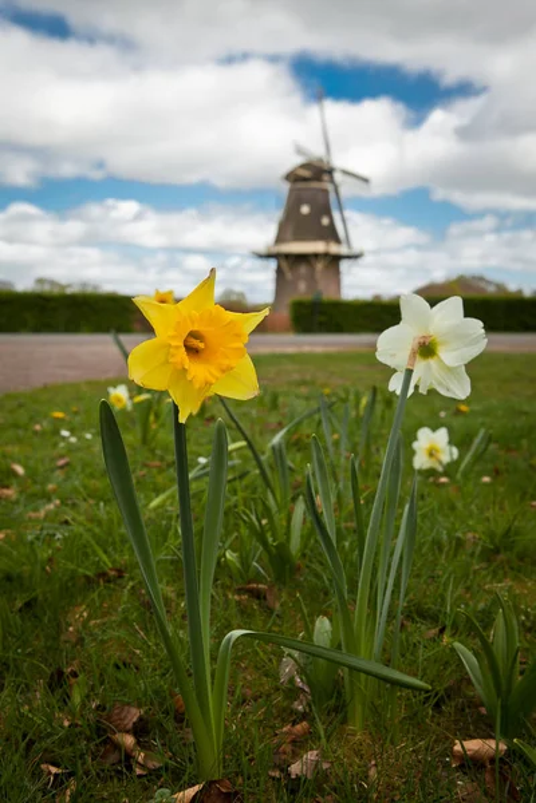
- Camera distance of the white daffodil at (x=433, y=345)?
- From the viewpoint of this photo, the white daffodil at (x=433, y=345) is 84.9 centimetres away.
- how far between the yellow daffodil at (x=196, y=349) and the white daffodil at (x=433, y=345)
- Straight-line distance, the yellow daffodil at (x=196, y=349) to the white daffodil at (x=433, y=345): 21.9 centimetres.
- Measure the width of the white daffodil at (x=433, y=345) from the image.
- The real-world width of the white daffodil at (x=433, y=345) is close to 8.0 centimetres.
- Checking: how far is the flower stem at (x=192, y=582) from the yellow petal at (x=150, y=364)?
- The direct distance between the flower stem at (x=192, y=582) and the yellow petal at (x=150, y=364) works out to 17.0 centimetres.
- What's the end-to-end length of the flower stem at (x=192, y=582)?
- The maximum extent of the flower stem at (x=192, y=582) is roughly 27.2 centimetres.
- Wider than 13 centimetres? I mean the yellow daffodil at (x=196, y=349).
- No.
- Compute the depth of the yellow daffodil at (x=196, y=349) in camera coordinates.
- Relative to the camera, the yellow daffodil at (x=196, y=349) sits at a depth of 72.7 centimetres.
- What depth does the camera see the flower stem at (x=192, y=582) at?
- The flower stem at (x=192, y=582) lies at roughly 77.6 centimetres from the camera.
